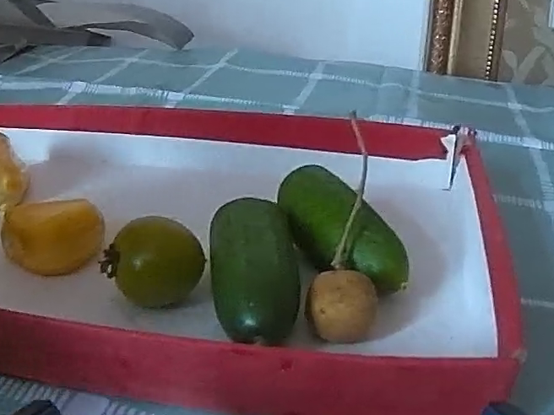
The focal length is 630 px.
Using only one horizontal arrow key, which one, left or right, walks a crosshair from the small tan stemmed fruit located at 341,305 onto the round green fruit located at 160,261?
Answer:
Left
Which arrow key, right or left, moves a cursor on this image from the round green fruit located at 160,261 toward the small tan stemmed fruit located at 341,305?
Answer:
Right
